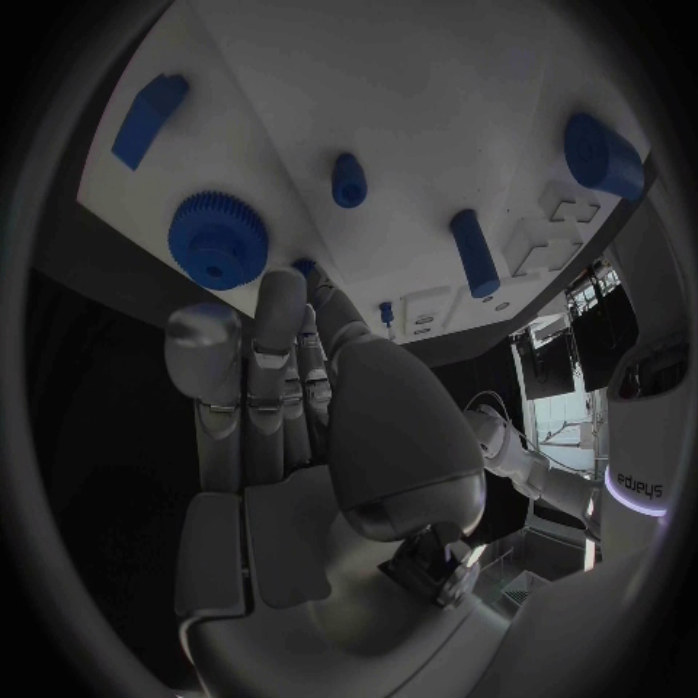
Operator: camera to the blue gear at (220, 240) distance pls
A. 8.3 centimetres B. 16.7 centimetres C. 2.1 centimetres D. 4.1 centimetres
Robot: A.
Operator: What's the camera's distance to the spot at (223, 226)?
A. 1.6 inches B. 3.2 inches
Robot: B.
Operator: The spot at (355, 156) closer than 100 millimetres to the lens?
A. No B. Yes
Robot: B.
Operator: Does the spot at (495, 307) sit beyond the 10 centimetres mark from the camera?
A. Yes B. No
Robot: A.
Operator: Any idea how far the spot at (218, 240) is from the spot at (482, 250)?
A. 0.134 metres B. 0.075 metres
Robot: A.
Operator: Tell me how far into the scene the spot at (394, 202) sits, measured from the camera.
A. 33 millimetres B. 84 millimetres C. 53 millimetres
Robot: B.
